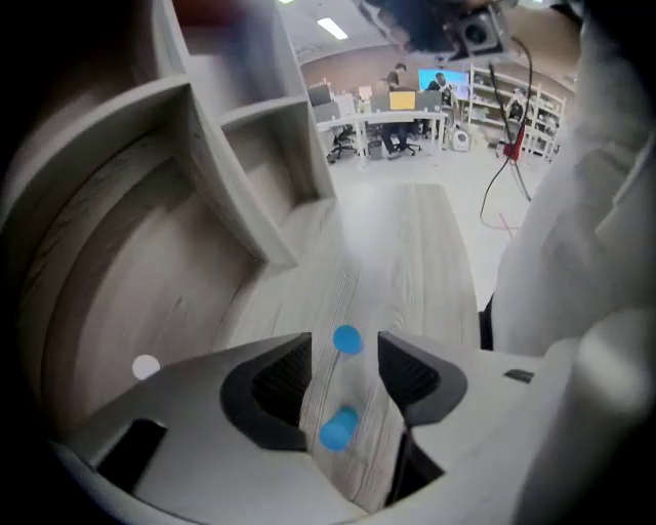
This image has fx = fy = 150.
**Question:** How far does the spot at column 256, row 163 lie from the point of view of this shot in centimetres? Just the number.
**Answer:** 31.2

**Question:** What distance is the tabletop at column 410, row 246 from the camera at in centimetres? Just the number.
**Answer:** 29.0

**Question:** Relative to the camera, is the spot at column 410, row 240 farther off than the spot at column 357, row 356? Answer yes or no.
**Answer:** Yes

